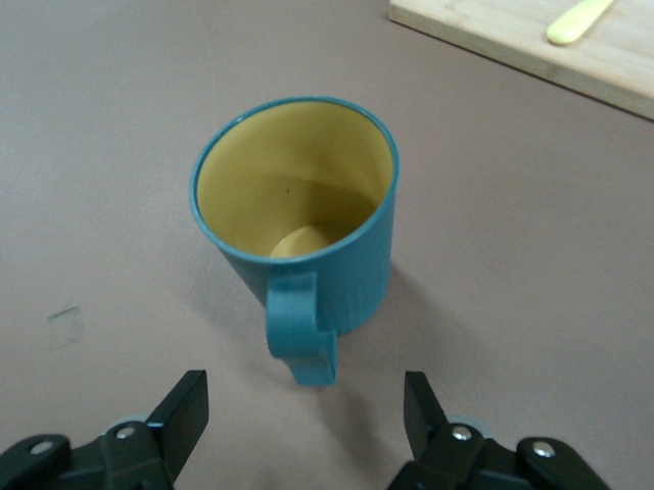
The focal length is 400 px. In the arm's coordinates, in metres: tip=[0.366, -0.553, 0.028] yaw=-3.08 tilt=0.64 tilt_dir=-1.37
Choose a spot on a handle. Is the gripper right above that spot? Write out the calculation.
Handle: at (298, 327)
Going straight down, the gripper lands at: (318, 413)
Offset right in the image ~ 0.006 m (measured in the arm's xy plane; from this camera angle, the point appears left of the landing spot)
Offset up in the image ~ 0.014 m
Image right, in the arm's axes = (cos(yaw), sin(yaw)) = (cos(-3.08), sin(-3.08)) = (-0.998, -0.062)
Image up, in the arm's axes = (-sin(yaw), cos(yaw)) = (0.062, -0.998)
Move = offset right * image right + offset up * image up = 0.006 * (-0.998, -0.062) + 0.014 * (0.062, -0.998) = (-0.005, -0.014) m
Goal = tip + move = (0.366, -0.553) + (-0.005, -0.014) = (0.361, -0.567) m
Distance to move = sqrt((-0.005)**2 + (-0.014)**2) = 0.015 m
Lined up (within 0.02 m)? 0.015 < 0.02, so yes
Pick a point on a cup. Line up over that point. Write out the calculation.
Cup: at (308, 218)
Going straight down, the gripper lands at: (318, 413)
Offset right in the image ~ -0.004 m
Offset up in the image ~ 0.107 m
Image right, in the arm's axes = (cos(yaw), sin(yaw)) = (cos(-3.08), sin(-3.08)) = (-0.998, -0.062)
Image up, in the arm's axes = (-sin(yaw), cos(yaw)) = (0.062, -0.998)
Move = offset right * image right + offset up * image up = -0.004 * (-0.998, -0.062) + 0.107 * (0.062, -0.998) = (0.011, -0.107) m
Goal = tip + move = (0.366, -0.553) + (0.011, -0.107) = (0.377, -0.660) m
Distance to move = sqrt(0.011**2 + (-0.107)**2) = 0.108 m
Lined up to begin with (within 0.02 m)? 0.108 >= 0.02, so no
